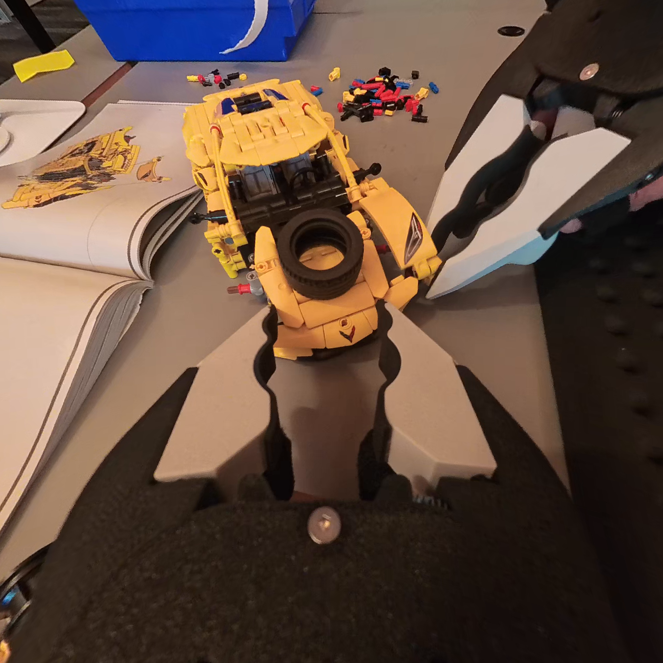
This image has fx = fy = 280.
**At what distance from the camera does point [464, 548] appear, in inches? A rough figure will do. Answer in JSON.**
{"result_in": 2}

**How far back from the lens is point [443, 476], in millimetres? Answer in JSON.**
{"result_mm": 62}

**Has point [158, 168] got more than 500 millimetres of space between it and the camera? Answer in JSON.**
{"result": false}

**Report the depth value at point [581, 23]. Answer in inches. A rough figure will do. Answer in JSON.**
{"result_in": 5}

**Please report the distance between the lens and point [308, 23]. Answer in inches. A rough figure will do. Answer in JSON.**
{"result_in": 17}

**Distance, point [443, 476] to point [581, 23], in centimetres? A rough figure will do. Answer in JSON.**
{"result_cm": 19}

